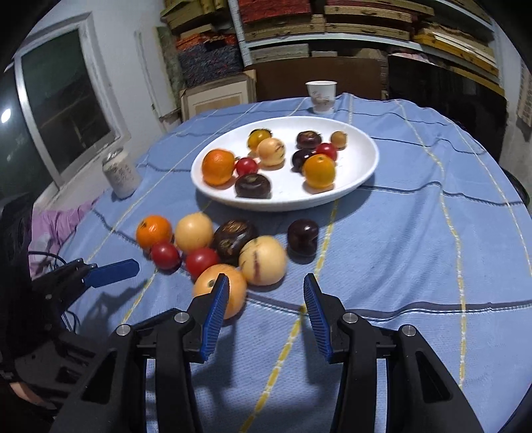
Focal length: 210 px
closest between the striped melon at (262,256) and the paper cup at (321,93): striped melon
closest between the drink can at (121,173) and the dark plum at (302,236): dark plum
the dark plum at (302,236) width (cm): 2.5
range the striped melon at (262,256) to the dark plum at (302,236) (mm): 38
